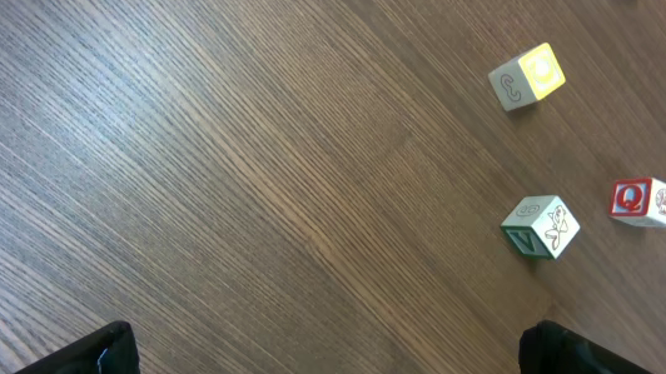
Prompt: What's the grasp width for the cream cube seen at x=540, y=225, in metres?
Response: The cream cube seen at x=540, y=225 is roughly 0.040 m across.

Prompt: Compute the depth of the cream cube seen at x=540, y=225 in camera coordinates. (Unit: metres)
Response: Measured from the camera, the cream cube seen at x=540, y=225 is 0.257 m away.

